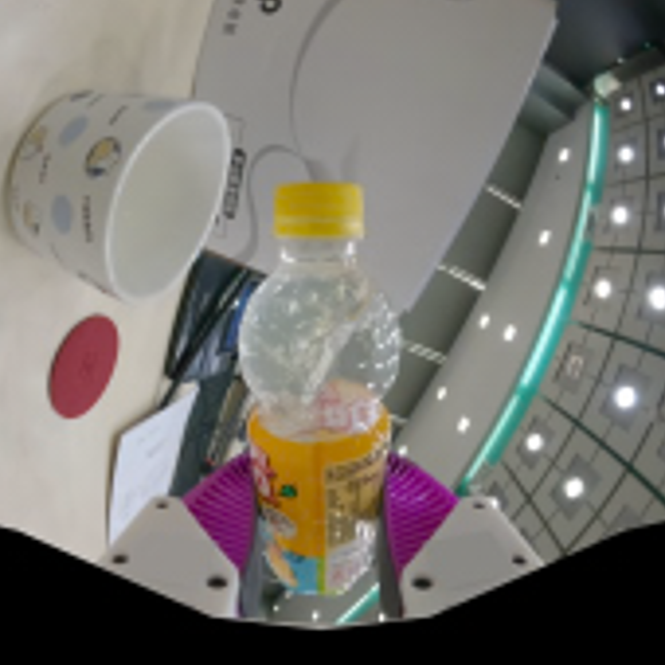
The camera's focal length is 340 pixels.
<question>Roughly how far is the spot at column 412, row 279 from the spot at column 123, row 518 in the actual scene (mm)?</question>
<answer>Around 476 mm, point to point.</answer>
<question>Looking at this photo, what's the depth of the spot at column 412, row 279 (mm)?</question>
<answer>About 256 mm from the camera.</answer>
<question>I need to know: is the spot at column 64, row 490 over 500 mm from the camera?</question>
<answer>no</answer>
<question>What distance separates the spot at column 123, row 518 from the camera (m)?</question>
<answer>The spot at column 123, row 518 sits about 0.356 m away.</answer>
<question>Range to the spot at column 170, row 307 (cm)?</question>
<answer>Roughly 34.7 cm.</answer>
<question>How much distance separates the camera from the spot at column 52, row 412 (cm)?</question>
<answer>18.2 cm, roughly.</answer>
